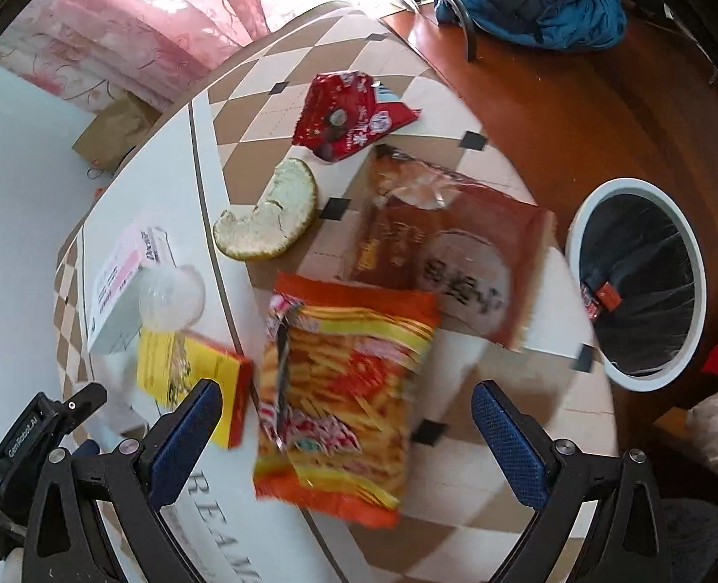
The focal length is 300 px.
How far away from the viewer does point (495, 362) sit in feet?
0.392

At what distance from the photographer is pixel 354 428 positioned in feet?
0.381

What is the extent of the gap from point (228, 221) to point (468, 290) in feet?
0.386

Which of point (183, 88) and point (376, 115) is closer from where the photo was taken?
point (376, 115)

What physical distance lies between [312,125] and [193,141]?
0.143 meters

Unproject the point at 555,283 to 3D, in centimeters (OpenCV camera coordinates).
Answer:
(8.9, -0.4, 11.5)

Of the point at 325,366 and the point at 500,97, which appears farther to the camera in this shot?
the point at 500,97

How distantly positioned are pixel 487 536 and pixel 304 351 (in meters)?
0.137

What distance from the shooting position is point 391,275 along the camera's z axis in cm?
11.9

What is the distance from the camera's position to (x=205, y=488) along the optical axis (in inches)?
6.19

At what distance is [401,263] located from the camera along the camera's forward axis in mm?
117

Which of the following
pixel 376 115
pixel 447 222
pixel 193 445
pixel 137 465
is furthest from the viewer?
pixel 376 115

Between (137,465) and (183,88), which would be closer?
(137,465)

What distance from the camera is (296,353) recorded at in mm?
129

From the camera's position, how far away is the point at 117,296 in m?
0.154

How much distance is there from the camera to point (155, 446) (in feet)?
0.197

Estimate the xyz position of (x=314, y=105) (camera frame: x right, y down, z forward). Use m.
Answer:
(-0.018, -0.082, 0.113)

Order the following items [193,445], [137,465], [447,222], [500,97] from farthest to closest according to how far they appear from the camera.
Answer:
[500,97]
[447,222]
[193,445]
[137,465]

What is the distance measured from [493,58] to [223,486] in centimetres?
97.5

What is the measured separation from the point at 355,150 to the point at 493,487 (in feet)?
0.603

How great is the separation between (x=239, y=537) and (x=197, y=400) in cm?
15.3

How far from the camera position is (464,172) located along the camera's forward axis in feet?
0.432

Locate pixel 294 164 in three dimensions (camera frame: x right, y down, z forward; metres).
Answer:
(-0.031, -0.063, 0.136)
